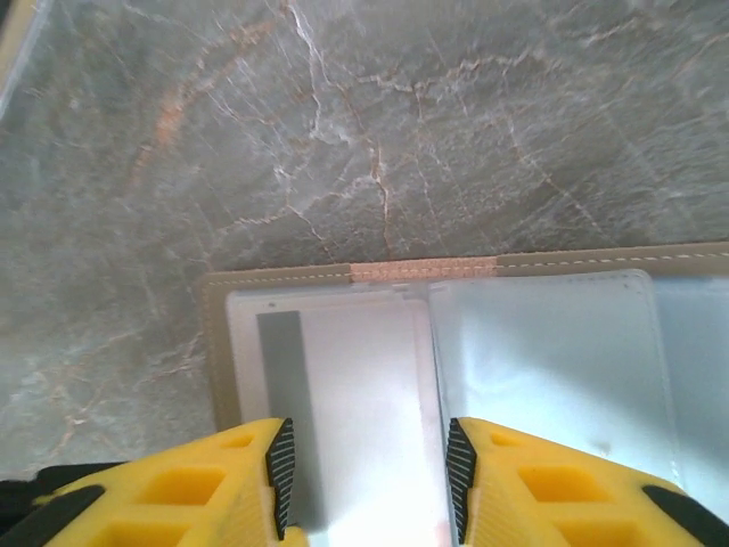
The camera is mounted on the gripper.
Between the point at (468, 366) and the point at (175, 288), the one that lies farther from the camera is the point at (175, 288).
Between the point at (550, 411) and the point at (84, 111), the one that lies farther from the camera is the point at (84, 111).
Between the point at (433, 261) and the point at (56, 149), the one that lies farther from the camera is the point at (56, 149).
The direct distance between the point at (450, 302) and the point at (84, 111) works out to 16.3 cm.
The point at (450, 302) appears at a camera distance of 12.1 cm.
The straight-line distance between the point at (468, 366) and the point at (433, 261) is 3.0 cm.
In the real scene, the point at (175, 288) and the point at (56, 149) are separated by 8.4 cm, point to point.
